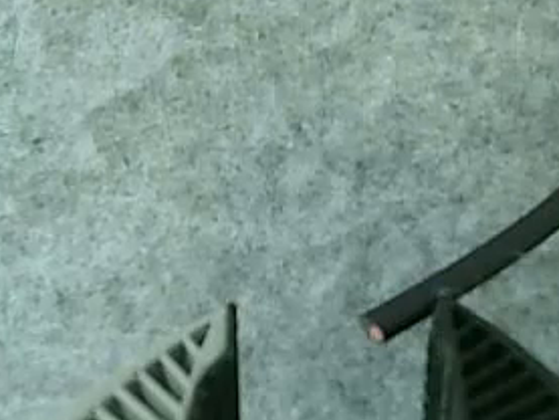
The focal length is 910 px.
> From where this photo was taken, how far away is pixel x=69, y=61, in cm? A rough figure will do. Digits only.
18
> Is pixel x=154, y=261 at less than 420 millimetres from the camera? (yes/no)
yes
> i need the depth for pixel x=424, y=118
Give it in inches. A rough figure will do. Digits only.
6
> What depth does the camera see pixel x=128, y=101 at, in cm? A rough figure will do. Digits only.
18
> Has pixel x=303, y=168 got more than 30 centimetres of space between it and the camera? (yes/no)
no
